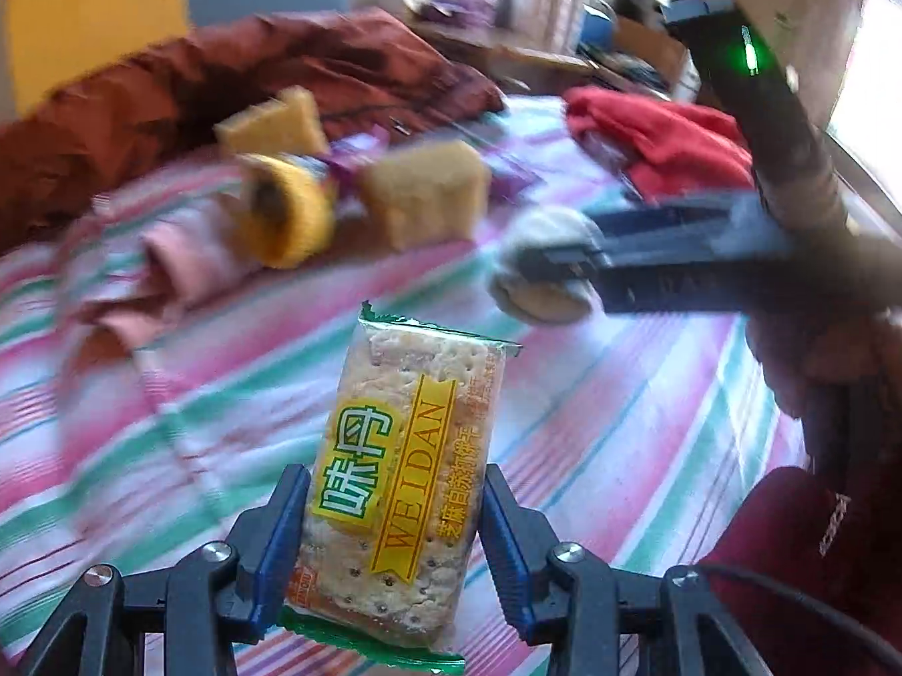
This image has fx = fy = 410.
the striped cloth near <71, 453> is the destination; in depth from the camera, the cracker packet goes farther
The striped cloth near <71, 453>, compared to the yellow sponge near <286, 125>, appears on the left side in the image.
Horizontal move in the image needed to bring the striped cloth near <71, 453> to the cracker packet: right.
